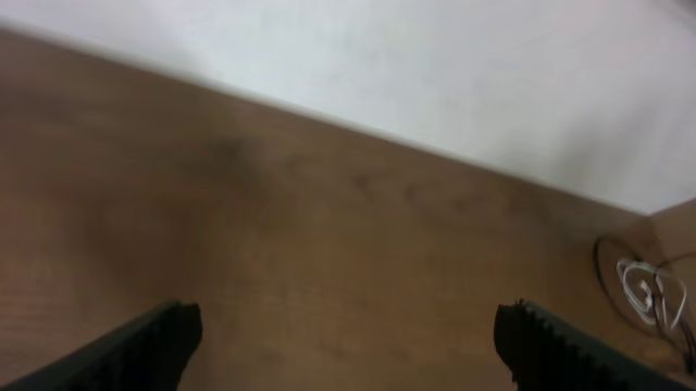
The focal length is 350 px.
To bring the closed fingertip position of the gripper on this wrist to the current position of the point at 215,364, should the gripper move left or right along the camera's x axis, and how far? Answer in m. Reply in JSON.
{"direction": "left", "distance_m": 0.137}

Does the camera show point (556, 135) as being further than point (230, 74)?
Yes

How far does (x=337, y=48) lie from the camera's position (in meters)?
0.453

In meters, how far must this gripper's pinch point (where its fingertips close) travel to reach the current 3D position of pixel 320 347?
0.350

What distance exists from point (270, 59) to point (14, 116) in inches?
11.25

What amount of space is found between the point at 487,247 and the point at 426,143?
21.1cm

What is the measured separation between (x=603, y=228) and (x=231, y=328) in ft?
2.781

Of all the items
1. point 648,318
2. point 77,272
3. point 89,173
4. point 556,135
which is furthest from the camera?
point 648,318

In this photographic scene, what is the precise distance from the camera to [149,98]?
0.454m

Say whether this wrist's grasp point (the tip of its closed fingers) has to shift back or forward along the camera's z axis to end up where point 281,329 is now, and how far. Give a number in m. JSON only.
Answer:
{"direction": "forward", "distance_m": 0.306}

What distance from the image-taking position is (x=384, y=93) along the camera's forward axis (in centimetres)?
52.8

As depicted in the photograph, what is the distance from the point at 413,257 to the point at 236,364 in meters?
0.283

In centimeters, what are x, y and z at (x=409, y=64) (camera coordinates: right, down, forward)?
(8.0, -17.9, 47.9)

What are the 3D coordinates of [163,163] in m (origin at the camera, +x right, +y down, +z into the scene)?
(-0.226, -0.039, 0.424)

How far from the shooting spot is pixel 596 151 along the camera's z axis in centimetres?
67.9

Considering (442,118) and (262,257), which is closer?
(262,257)

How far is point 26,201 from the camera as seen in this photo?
34.7cm

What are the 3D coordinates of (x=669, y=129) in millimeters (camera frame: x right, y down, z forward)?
(570, -118, 625)

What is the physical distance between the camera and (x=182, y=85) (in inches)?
19.04

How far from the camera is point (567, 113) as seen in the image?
22.71 inches

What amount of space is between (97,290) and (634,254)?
1046mm

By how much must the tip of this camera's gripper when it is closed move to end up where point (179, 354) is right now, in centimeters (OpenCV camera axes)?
(-4.6, 1.0, 0.2)

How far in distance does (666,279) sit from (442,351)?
0.728 meters

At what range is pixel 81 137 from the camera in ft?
1.298

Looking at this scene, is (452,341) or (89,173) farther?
(452,341)

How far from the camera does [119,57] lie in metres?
0.452

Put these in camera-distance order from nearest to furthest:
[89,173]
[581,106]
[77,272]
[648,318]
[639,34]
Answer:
[77,272]
[89,173]
[639,34]
[581,106]
[648,318]
